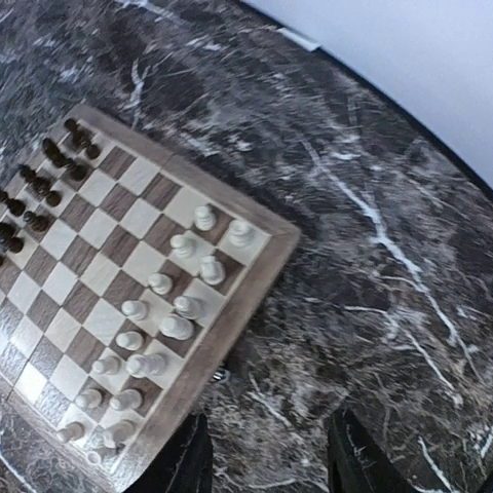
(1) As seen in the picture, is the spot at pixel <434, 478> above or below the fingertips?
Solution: In the picture, the spot at pixel <434, 478> is below the fingertips.
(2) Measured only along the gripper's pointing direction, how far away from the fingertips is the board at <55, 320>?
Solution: 15.1 centimeters ahead.
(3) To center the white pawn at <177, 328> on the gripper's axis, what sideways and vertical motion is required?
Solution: Shift 7.2 centimeters left and 8.2 centimeters down.
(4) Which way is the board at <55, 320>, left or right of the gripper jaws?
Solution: For the board at <55, 320>, it's left.
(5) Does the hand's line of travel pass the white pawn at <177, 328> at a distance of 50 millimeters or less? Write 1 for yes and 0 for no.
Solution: 0
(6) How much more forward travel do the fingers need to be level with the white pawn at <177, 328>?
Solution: 14.7 centimeters.
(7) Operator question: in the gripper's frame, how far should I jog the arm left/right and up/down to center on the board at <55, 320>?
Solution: You'd move 18.9 centimeters left and 8.7 centimeters down.
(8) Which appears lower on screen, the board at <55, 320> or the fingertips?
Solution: In the picture, the fingertips appear lower than the board at <55, 320>.
